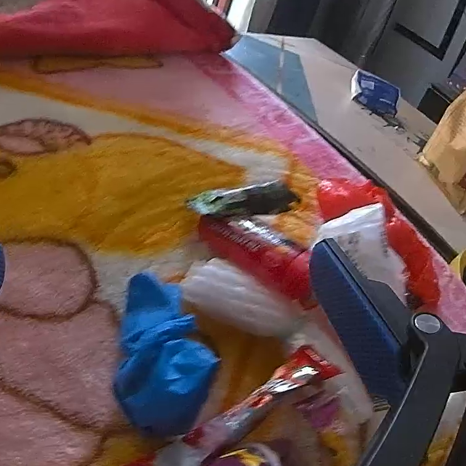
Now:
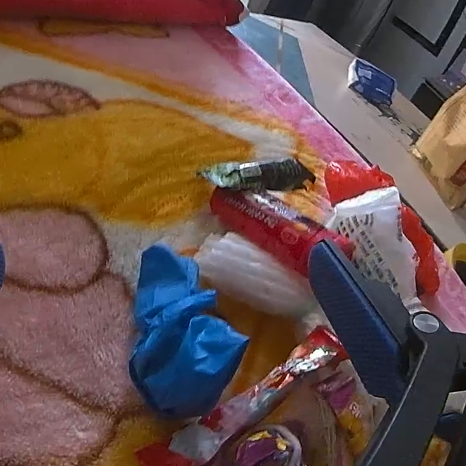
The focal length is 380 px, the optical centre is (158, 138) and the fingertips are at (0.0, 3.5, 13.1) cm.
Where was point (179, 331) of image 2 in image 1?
[156, 354]
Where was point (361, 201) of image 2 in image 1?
[345, 221]
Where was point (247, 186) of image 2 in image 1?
[231, 212]
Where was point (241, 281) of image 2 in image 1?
[226, 305]
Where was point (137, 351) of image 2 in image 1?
[119, 373]
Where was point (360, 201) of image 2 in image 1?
[344, 220]
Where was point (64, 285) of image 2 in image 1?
[54, 313]
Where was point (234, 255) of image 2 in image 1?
[219, 281]
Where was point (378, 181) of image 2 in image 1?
[370, 197]
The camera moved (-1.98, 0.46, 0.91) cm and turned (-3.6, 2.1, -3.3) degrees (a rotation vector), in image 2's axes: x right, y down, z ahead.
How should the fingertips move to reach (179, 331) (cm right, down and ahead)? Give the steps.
Match in image 1: (156, 354)
Lens distortion: too large to triangulate
Depth ≈ 13.8 cm
Right of the camera ≈ 0.9 cm
Down from the camera ≈ 7.8 cm
Offset = (right, down, depth) - fingertips = (0.9, 7.8, 13.8) - (0.0, 3.5, 13.1) = (0.9, 4.3, 0.7) cm
Would closing now pinch that exact spot? no
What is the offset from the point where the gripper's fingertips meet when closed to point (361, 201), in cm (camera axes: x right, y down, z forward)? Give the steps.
Match in image 1: (345, 221)
Lens distortion: too large to triangulate
Depth ≈ 19.9 cm
Right of the camera ≈ 12.0 cm
Down from the camera ≈ 3.8 cm
Offset = (right, down, depth) - fingertips = (12.0, 3.8, 19.9) - (0.0, 3.5, 13.1) = (12.0, 0.3, 6.8) cm
Would closing now pinch that exact spot? no
